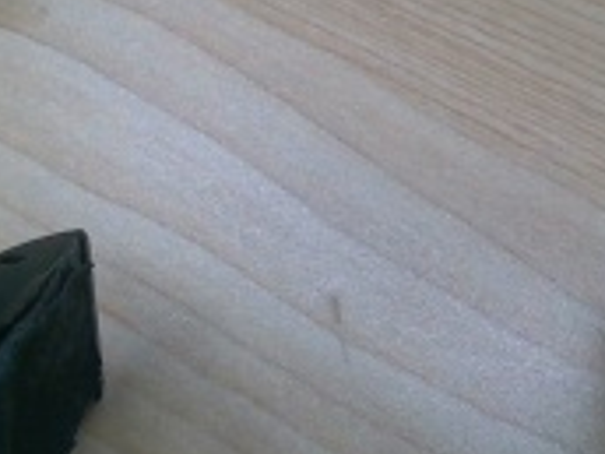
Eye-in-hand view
Question: So how far away from us is the spot at pixel [223, 388] in this picture? [cm]
Answer: 10.3 centimeters or so.

Question: What distance is the spot at pixel [290, 255] from the camera at? [cm]
Answer: About 11.3 centimeters.

Question: What's the distance to the spot at pixel [466, 149] from the camera position? [cm]
Answer: Around 12.1 centimeters.

Question: What's the depth of the spot at pixel [262, 322] in this frame? [cm]
Answer: 10.8 centimeters, roughly.

Question: From where this photo was taken, how far away is the spot at pixel [279, 448]? [cm]
Answer: The spot at pixel [279, 448] sits about 10.0 centimeters away.

Question: What is the distance between the spot at pixel [367, 114] and the spot at pixel [279, 448], measured point to point? [cm]
Answer: About 5.5 centimeters, straight-line.

